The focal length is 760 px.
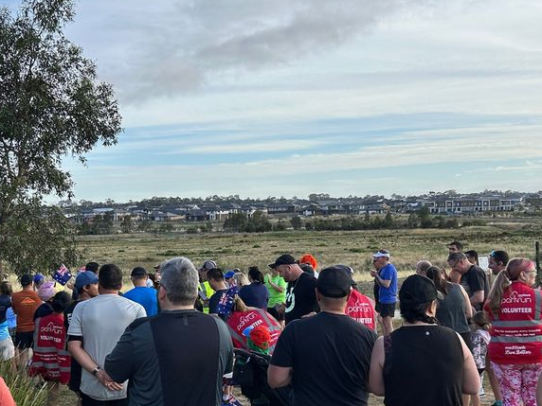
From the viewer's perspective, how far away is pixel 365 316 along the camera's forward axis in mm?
7324

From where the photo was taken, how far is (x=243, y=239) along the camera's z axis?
77.9m

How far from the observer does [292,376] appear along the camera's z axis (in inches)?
175

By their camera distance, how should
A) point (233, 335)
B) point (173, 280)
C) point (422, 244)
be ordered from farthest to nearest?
1. point (422, 244)
2. point (233, 335)
3. point (173, 280)

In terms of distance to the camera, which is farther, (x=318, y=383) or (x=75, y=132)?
(x=75, y=132)

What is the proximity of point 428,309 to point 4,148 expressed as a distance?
1287 centimetres

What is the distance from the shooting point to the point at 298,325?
4460 mm

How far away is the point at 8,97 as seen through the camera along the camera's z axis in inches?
601

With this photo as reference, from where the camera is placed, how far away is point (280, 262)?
1055 centimetres

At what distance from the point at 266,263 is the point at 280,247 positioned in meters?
17.2

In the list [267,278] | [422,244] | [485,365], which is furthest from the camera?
[422,244]

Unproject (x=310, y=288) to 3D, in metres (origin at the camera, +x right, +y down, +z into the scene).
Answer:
(0.49, 1.09, 9.71)

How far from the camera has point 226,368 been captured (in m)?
4.12

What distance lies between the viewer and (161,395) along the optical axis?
3.86 meters

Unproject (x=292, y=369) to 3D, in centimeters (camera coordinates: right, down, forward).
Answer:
(12, 98, 444)

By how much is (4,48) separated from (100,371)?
1132 cm

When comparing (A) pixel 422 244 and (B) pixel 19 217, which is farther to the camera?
(A) pixel 422 244

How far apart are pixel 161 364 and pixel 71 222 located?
40.9ft

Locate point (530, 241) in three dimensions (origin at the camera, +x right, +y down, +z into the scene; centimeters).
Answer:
(1865, 296, 5734)

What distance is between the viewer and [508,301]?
25.3 feet

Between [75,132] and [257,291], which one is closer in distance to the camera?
[257,291]

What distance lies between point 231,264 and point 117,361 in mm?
43319

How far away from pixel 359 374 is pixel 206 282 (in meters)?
8.38
